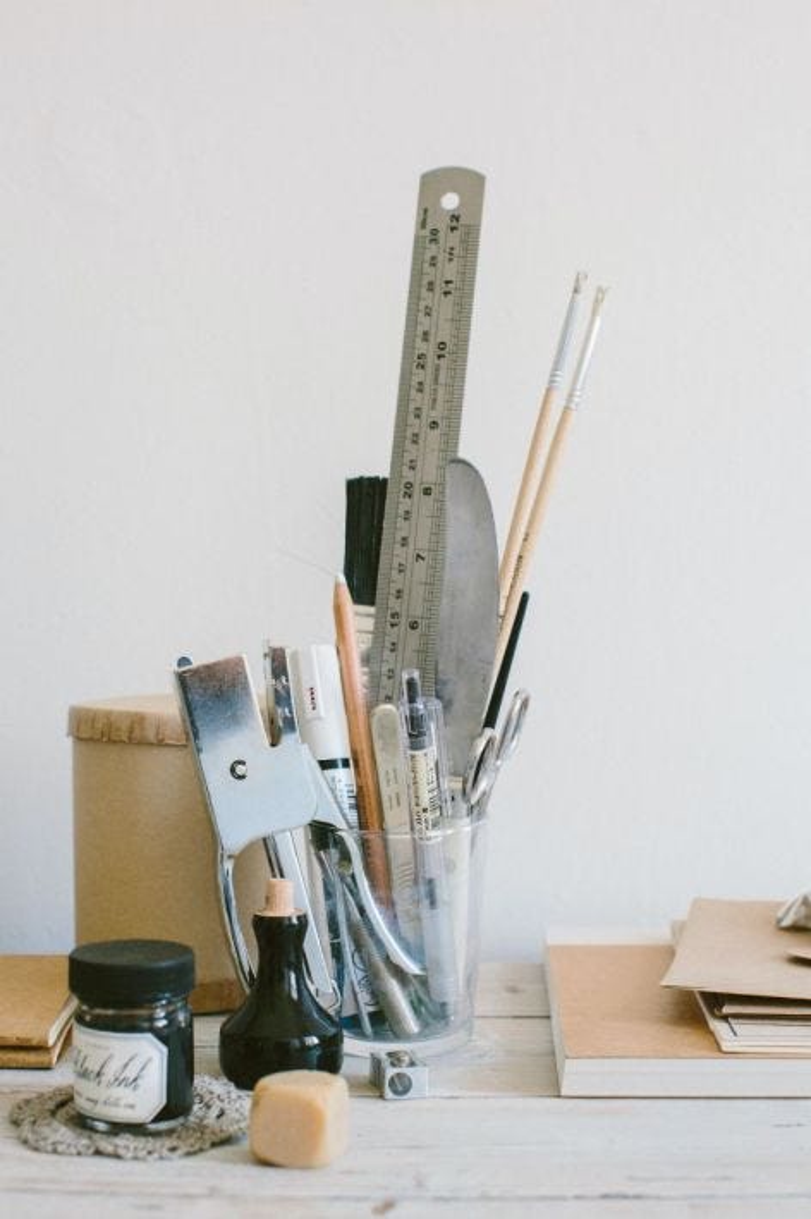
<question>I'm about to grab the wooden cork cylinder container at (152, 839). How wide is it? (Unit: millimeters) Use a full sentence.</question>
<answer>The wooden cork cylinder container at (152, 839) is approximately 75 millimeters in width.</answer>
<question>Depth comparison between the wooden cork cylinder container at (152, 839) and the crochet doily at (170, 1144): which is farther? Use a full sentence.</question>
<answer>Ranking the wooden cork cylinder container at (152, 839) and the crochet doily at (170, 1144) by depth, the farther comes out as the wooden cork cylinder container.</answer>
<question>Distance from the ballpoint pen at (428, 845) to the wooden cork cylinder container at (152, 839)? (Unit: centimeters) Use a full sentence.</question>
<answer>The Euclidean distance from the wooden cork cylinder container at (152, 839) to the ballpoint pen at (428, 845) measures 12.7 centimeters.</answer>
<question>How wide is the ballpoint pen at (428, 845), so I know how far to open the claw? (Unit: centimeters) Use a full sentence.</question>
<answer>To grasp the ballpoint pen at (428, 845), the gripper must open about 0.9 centimeters.</answer>
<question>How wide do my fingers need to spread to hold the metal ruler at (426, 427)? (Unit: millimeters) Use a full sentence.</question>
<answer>The metal ruler at (426, 427) has a width of 25 millimeters.</answer>
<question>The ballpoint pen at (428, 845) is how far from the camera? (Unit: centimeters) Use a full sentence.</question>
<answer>The camera sees the ballpoint pen at (428, 845) at a depth of 82.8 centimeters.</answer>
